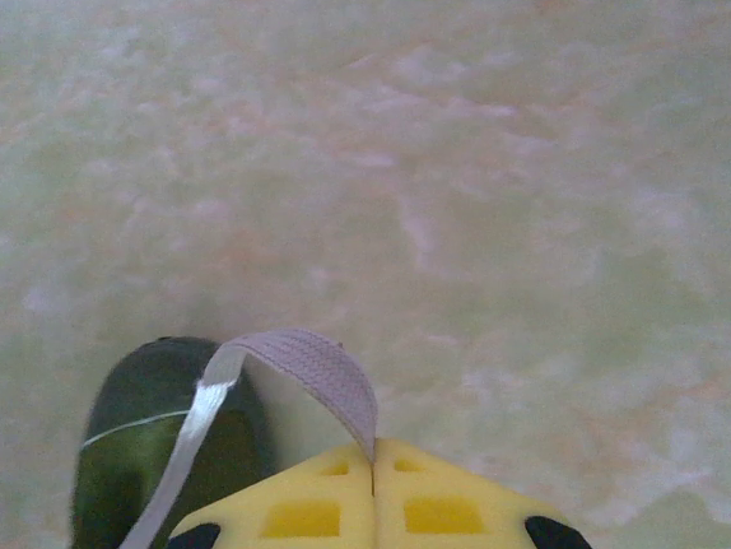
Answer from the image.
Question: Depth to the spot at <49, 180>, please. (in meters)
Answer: It's roughly 0.310 meters from the lens.

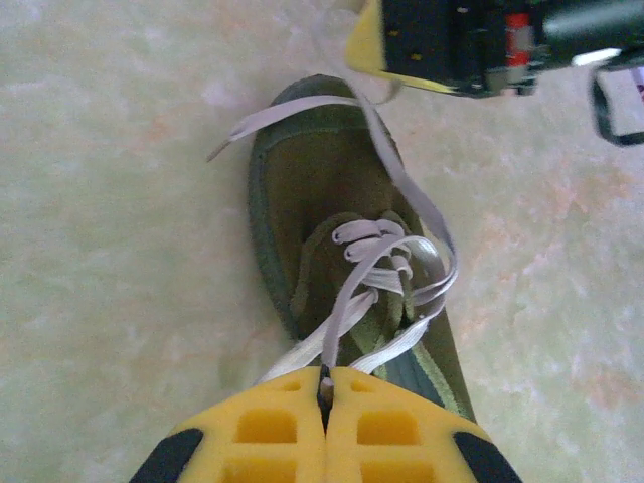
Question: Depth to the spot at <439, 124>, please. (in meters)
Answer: It's roughly 0.325 meters from the lens.

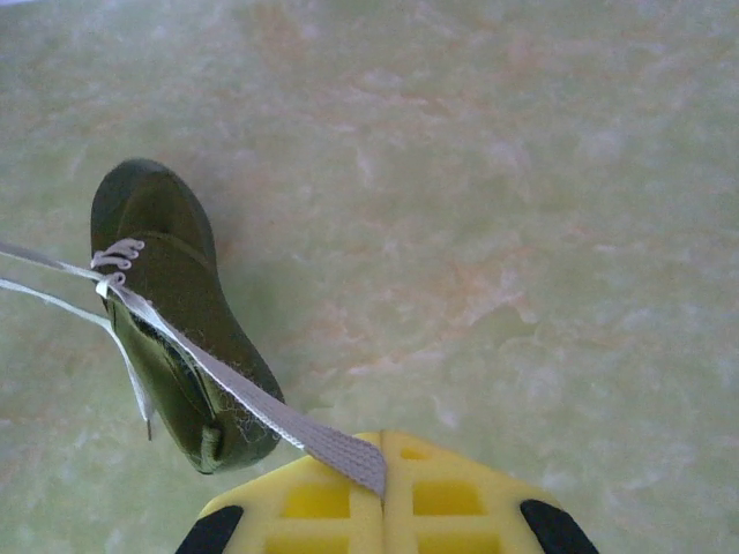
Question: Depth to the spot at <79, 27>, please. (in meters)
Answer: It's roughly 0.536 meters from the lens.

